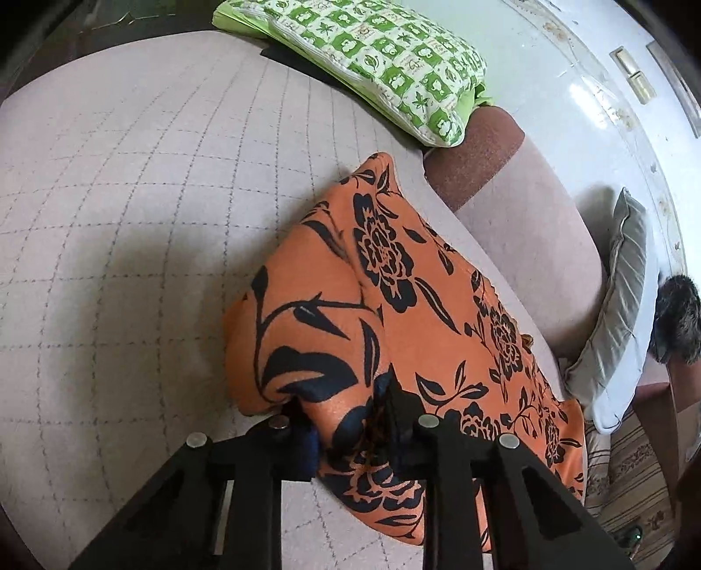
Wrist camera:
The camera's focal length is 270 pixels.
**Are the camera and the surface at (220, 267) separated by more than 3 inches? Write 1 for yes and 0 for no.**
1

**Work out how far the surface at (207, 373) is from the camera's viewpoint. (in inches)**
4.3 inches.

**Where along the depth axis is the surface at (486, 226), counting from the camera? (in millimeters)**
428 millimeters.

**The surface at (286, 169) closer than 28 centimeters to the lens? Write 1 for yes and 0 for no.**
1

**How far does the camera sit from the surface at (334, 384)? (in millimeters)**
80 millimeters.

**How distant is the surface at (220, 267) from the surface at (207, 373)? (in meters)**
0.058 meters.

